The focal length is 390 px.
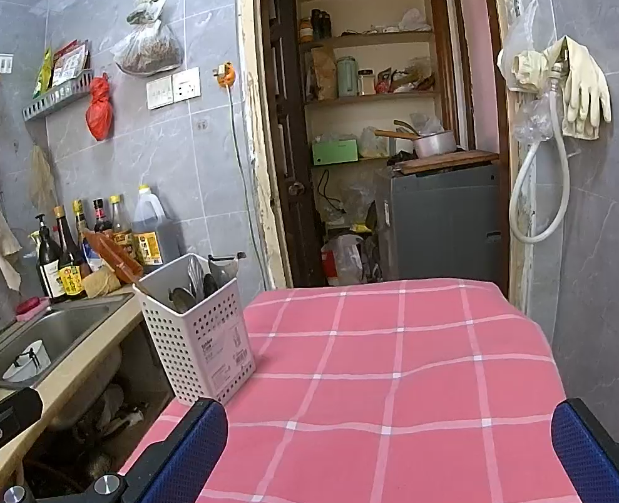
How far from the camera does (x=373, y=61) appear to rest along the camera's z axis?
2128 millimetres

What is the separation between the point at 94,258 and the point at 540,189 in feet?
4.121

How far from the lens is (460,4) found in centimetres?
168.5

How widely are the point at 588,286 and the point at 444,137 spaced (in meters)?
0.992

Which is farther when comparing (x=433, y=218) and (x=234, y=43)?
(x=433, y=218)

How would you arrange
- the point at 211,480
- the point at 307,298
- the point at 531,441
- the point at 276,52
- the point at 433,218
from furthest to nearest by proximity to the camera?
the point at 276,52 > the point at 433,218 > the point at 307,298 > the point at 211,480 > the point at 531,441

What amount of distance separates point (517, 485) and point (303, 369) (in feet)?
1.046

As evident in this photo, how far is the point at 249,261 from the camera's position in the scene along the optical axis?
1106 millimetres

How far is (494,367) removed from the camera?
1.302 ft

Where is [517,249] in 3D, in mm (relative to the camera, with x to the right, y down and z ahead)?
(602, -17, 1008)

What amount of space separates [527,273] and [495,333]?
2.127 feet

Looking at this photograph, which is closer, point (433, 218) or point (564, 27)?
point (564, 27)

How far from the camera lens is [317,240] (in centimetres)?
191.1

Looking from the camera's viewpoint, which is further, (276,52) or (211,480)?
(276,52)

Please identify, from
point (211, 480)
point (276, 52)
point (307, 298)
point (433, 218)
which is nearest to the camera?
point (211, 480)

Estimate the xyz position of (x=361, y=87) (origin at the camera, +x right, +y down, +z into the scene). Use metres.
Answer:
(0.268, -0.969, 2.119)

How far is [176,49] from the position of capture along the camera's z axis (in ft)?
3.057

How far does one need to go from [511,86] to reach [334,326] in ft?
2.538

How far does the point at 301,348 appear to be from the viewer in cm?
55.6

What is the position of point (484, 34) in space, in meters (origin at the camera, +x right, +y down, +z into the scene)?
(0.733, -1.029, 1.435)

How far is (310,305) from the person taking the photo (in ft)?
2.180

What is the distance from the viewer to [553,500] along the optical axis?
0.701ft

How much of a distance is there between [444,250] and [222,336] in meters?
1.112
